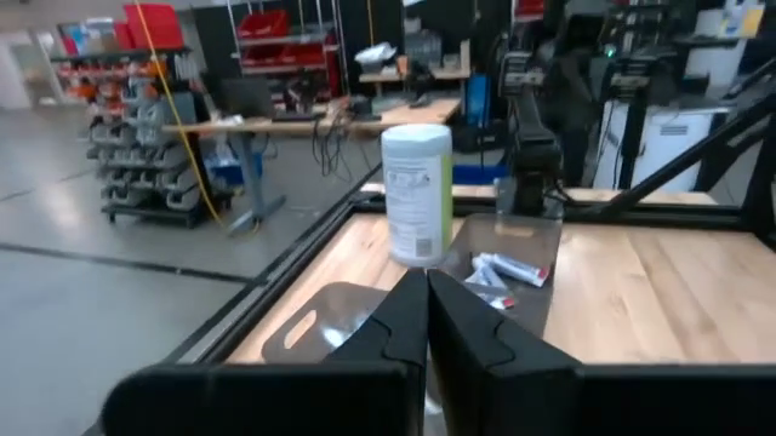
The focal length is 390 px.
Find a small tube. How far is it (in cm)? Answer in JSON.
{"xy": [531, 274], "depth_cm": 57.1}
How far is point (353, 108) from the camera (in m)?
2.263
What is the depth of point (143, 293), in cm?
224.8
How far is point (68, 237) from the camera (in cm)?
300.2
